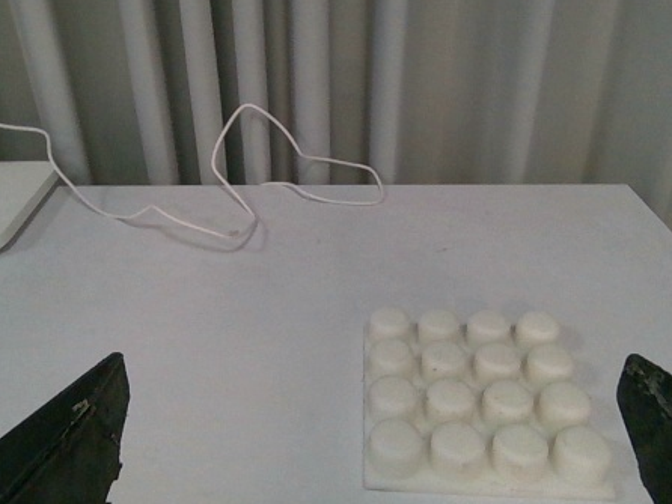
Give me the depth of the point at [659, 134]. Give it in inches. about 24.1 in
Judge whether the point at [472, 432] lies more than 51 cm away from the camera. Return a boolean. false
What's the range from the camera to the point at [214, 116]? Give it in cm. about 57.2 cm
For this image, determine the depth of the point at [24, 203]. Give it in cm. about 51.9 cm
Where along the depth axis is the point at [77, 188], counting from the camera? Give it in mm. about 581 mm
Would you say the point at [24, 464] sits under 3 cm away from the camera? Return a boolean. false
